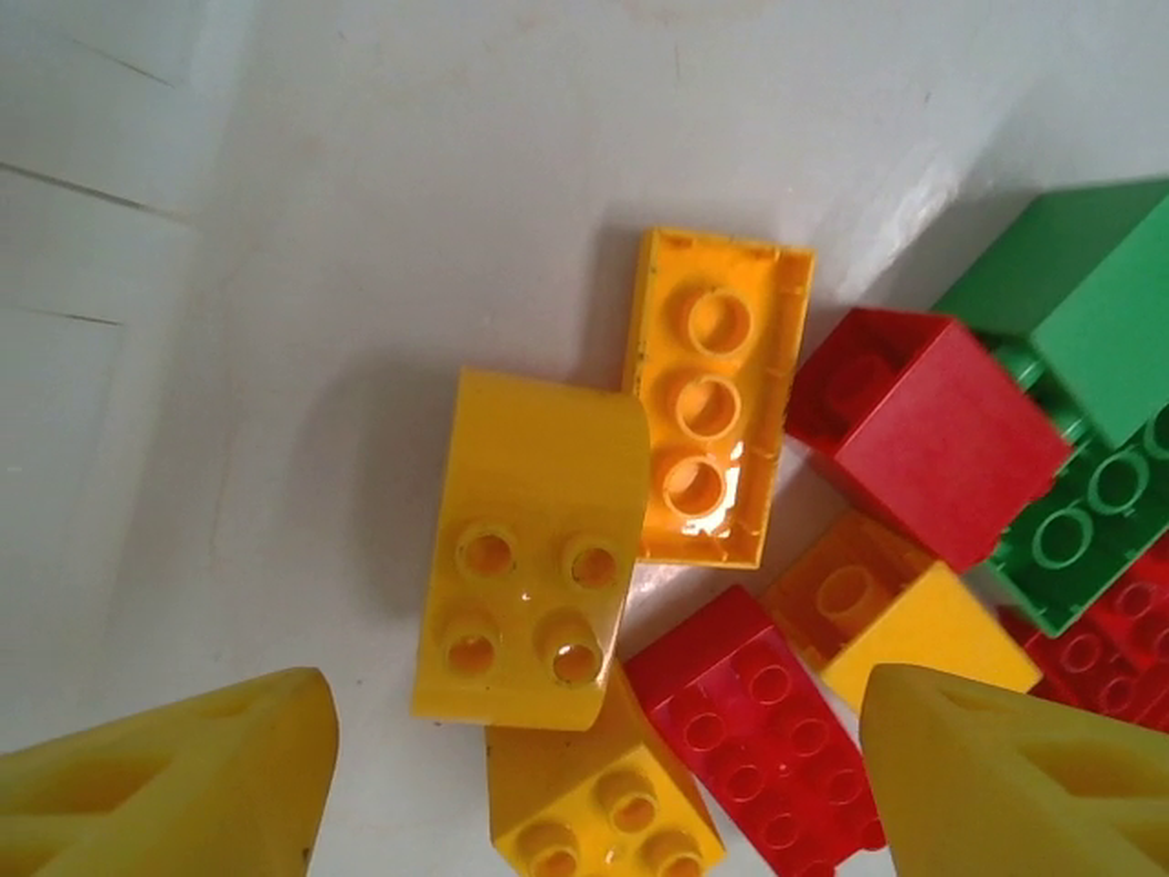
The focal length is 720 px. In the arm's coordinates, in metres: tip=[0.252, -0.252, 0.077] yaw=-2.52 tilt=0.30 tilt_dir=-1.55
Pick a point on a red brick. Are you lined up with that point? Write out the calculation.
Red brick: at (758, 717)
Spot straight below the gripper: (576, 639)
Error right in the image ≈ 0.041 m
Error up in the image ≈ -0.033 m
Image right, in the arm's axes = (cos(yaw), sin(yaw)) = (cos(-2.52), sin(-2.52)) = (-0.813, -0.582)
Image up, in the arm's axes = (-sin(yaw), cos(yaw)) = (0.582, -0.813)
Move = error right × image right + error up × image up = 0.041 × (-0.813, -0.582) + (-0.033) × (0.582, -0.813) = (-0.053, 0.003) m
Goal = tip + move = (0.252, -0.252) + (-0.053, 0.003) = (0.199, -0.249) m
Length of the move = √((-0.053)² + 0.003²) = 0.053 m
Lined up (within 0.02 m)? 0.053 ≥ 0.02, so no
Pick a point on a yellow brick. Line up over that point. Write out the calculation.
Yellow brick: at (530, 549)
Spot straight below the gripper: (576, 639)
Error right in the image ≈ -0.007 m
Error up in the image ≈ 0.015 m
Image right, in the arm's axes = (cos(yaw), sin(yaw)) = (cos(-2.52), sin(-2.52)) = (-0.813, -0.582)
Image up, in the arm's axes = (-sin(yaw), cos(yaw)) = (0.582, -0.813)
Move = error right × image right + error up × image up = -0.007 × (-0.813, -0.582) + 0.015 × (0.582, -0.813) = (0.014, -0.008) m
Goal = tip + move = (0.252, -0.252) + (0.014, -0.008) = (0.266, -0.260) m
Length of the move = √(0.014² + (-0.008)²) = 0.016 m
Lined up to begin with (within 0.02 m)? 0.016 < 0.02, so yes
